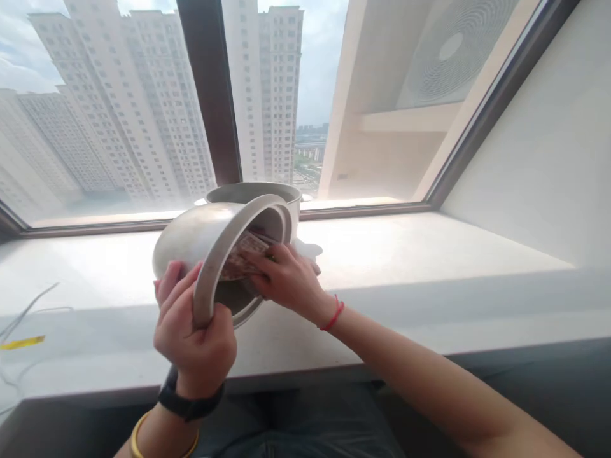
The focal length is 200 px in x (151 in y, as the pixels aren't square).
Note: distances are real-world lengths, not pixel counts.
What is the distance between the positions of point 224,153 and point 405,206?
0.688 m

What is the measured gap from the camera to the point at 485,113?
0.633 metres

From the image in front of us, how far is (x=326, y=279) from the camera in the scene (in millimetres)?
463

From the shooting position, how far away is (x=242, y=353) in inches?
11.38

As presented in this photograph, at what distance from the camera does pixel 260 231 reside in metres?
0.362

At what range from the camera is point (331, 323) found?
0.265 m

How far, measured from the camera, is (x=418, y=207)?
85.2cm

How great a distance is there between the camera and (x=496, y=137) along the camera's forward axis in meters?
0.649

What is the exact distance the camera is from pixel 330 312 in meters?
0.266

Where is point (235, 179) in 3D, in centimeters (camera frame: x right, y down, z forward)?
(-20.4, -19.2, 53.7)

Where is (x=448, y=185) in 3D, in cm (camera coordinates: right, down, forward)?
(45.0, -19.3, 77.9)

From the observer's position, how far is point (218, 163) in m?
0.492

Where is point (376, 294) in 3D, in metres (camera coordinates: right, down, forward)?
(0.133, 0.171, 0.443)

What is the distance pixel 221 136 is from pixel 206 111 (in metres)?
0.071
